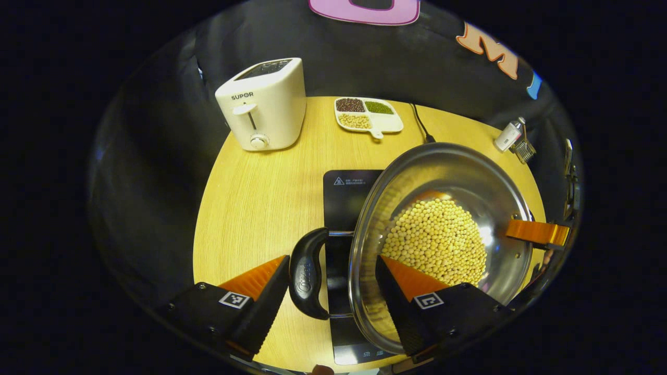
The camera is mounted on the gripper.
**Say the depth of the spot at pixel [460, 236]. [centimetres]**
Roughly 18.9 cm from the viewpoint.

**For my depth test, please say which of the round wooden worktop seen at [250, 208] and the cream toaster seen at [266, 104] is the farther object.**
The more distant is the round wooden worktop.

**Answer this for the image: the black induction cooktop seen at [346, 198] closer to the camera than the spot at pixel [335, 285]? Reply YES or NO.**
NO

**The steel pot seen at [443, 229] and the spot at pixel [262, 204]: which is further from the camera?**
It would be the spot at pixel [262, 204].

**Distance of the black induction cooktop seen at [346, 198] relative to the spot at pixel [300, 230], in centimetres?**
It comes to 8.8 cm.

**What distance separates the spot at pixel [424, 228] from the camera, in centimetres?**
The depth is 19.6 cm.

**What's the distance to the spot at pixel [368, 93] from the camera position, in centimetres?**
It's roughly 40.3 cm from the lens.

**How far apart are the steel pot seen at [443, 229] and the round wooden worktop seen at [250, 208] in real space, point to point, in centimetres?**
Close to 30.2 cm.

